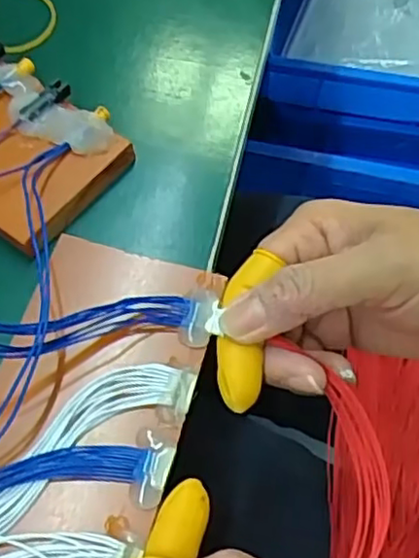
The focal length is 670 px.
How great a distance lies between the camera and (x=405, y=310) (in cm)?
24.8

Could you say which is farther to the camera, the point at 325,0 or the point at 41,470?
the point at 325,0

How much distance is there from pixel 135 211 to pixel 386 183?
444 millimetres

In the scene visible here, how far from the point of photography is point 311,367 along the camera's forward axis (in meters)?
0.26

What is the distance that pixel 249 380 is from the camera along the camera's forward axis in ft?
0.84

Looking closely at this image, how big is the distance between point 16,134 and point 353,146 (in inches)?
21.06

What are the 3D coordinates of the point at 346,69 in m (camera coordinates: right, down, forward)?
(0.137, -0.210, 0.672)

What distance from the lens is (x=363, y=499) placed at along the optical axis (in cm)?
26.3

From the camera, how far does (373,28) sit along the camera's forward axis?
73.7 cm

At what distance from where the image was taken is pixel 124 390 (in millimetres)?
250

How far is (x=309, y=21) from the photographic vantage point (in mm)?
780

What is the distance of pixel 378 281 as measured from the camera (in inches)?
9.59

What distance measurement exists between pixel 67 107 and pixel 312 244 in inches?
5.30

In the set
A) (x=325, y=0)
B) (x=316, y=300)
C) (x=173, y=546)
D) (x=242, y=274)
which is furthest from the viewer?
(x=325, y=0)

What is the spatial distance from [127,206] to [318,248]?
0.09 m

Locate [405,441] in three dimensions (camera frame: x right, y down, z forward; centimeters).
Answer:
(11.1, 9.2, 38.0)

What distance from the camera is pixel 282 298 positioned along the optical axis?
249 mm

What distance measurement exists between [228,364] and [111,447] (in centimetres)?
5.3

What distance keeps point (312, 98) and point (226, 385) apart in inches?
20.79

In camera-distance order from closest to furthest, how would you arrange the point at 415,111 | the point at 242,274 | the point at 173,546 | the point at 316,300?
the point at 173,546, the point at 316,300, the point at 242,274, the point at 415,111

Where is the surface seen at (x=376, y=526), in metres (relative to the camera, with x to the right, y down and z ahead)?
(0.064, 0.095, 0.257)

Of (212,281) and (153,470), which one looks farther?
(212,281)
